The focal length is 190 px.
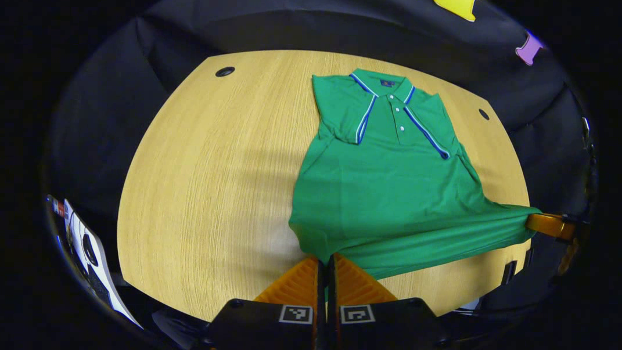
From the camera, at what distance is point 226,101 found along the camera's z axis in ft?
0.982

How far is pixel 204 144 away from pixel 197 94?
173 millimetres

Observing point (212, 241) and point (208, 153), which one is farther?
point (208, 153)

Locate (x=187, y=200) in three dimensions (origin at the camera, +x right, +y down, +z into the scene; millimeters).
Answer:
(-183, 39, 226)

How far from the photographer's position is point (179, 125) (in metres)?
0.283

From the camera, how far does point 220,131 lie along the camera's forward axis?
10.69 inches

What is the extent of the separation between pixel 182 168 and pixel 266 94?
204mm

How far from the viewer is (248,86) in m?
0.313

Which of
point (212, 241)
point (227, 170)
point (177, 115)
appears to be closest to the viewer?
point (212, 241)

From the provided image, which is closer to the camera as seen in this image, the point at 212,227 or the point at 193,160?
the point at 212,227

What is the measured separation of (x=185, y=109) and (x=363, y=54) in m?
0.421

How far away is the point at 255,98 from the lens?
29.8cm

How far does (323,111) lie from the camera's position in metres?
0.270

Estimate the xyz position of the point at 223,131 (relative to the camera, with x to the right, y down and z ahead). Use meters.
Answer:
(-0.144, -0.081, 0.272)

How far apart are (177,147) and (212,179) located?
0.387 ft

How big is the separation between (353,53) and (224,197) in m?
0.439

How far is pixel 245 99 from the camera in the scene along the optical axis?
0.978ft

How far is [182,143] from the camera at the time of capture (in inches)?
10.50

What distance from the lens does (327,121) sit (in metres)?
0.264

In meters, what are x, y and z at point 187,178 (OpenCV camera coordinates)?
(-0.190, 0.004, 0.240)

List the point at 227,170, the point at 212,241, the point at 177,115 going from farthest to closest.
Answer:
the point at 177,115
the point at 227,170
the point at 212,241

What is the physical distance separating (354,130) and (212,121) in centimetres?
24.1
